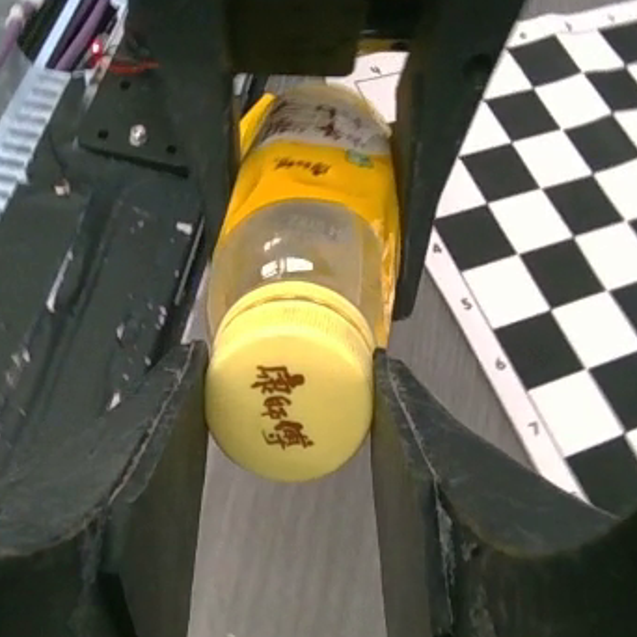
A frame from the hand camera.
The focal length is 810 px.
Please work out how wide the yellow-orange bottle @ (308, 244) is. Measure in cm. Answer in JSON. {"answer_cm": 4.0}
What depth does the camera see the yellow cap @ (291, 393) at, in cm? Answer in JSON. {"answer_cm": 14.4}
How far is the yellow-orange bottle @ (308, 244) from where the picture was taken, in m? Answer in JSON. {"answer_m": 0.168}
